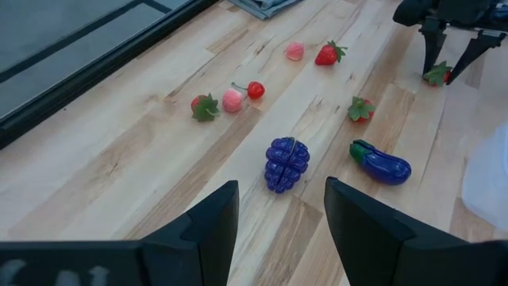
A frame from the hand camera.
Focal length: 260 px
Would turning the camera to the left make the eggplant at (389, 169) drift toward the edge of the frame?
Yes

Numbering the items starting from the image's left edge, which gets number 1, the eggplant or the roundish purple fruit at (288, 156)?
The roundish purple fruit

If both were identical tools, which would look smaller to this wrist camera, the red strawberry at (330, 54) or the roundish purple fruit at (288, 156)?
The red strawberry

